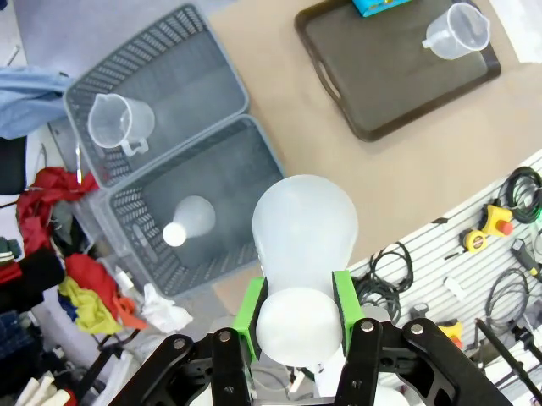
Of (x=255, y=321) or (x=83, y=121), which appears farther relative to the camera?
(x=83, y=121)

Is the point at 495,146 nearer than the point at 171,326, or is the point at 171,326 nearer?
the point at 495,146

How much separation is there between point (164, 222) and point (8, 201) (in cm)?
188.9

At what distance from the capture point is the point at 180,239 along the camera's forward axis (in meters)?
0.49

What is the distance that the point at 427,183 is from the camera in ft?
1.93

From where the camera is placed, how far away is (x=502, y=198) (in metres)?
0.71

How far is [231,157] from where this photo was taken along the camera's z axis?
0.59 m

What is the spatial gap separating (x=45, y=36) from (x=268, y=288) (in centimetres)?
224.4

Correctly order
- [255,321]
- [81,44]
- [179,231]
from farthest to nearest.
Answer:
[81,44], [179,231], [255,321]

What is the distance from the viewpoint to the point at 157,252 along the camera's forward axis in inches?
22.80

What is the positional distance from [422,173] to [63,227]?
1713 millimetres

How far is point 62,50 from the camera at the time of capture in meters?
1.40

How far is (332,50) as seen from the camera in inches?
21.14

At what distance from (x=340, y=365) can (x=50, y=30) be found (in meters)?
2.32

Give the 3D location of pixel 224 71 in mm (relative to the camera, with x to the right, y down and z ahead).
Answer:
(-94, -265, 552)

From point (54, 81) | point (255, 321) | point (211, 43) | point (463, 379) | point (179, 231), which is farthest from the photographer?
point (54, 81)

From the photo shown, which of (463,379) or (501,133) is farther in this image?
(501,133)

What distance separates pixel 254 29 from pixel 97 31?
1453mm

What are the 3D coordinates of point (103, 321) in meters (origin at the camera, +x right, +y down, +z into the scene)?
(-0.919, 0.619, 1.415)

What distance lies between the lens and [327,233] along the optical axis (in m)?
0.18

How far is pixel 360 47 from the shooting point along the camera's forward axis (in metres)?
0.53

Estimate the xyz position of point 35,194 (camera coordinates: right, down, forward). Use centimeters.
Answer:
(-127.8, -6.9, 130.1)

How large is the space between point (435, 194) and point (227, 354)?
61.8 cm
